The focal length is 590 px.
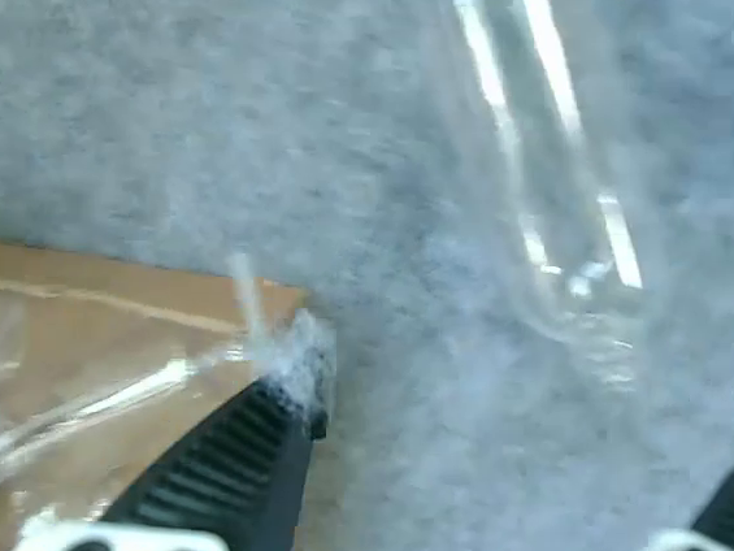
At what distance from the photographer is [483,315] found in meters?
0.188

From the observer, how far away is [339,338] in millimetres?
197

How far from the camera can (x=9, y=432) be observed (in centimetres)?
21.7

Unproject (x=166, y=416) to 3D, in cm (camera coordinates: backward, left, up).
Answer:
(-20.9, 7.2, -5.1)

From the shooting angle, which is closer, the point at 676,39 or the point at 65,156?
the point at 676,39

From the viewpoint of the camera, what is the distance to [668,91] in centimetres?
16.0

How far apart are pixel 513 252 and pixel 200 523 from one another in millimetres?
126

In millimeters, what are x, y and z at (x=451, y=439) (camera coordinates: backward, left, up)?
(-206, -30, -58)

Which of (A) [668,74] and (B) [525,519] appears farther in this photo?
(B) [525,519]

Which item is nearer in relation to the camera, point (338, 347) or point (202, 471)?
point (202, 471)

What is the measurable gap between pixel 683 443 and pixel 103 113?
0.699 ft

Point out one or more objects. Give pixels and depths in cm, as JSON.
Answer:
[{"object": "bottle", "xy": [552, 186], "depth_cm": 17.2}]

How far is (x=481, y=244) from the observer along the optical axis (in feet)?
0.591

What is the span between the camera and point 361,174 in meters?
0.176

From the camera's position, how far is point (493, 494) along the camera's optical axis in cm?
21.2

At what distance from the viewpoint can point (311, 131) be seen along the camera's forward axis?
17.3 cm

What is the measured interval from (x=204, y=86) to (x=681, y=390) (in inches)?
6.90

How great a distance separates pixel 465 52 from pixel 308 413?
0.107 m
